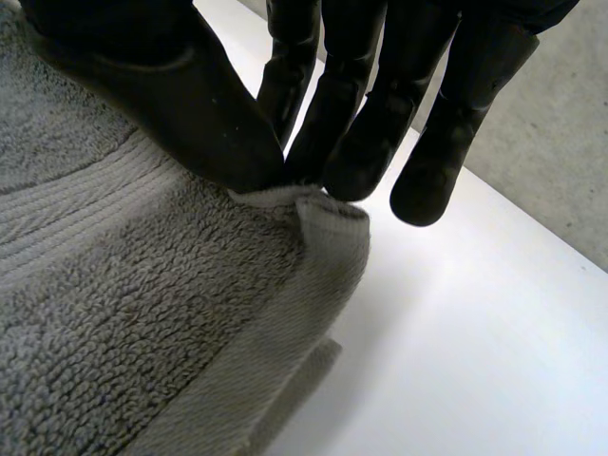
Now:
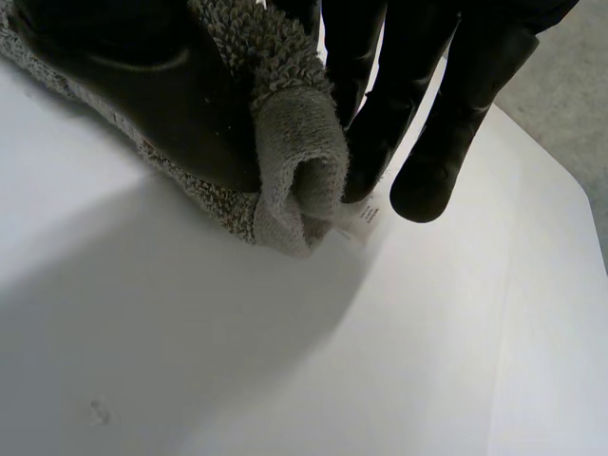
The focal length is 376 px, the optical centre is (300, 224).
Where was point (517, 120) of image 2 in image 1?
out of view
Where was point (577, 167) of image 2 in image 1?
out of view
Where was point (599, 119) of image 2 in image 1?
out of view
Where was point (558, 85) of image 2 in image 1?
out of view
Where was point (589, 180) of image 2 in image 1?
out of view
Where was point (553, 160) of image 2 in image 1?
out of view
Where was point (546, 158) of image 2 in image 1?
out of view
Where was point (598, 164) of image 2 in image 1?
out of view
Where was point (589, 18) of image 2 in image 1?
out of view
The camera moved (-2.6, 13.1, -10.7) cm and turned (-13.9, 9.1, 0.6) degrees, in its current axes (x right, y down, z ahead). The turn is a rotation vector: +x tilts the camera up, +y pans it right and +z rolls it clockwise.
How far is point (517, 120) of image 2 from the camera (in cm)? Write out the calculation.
Same point in image 1: out of view, so can't triangulate
Depth by eye ≈ 58.1 cm
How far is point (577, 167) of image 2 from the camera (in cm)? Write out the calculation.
Same point in image 1: out of view, so can't triangulate
Depth by eye ≈ 56.8 cm
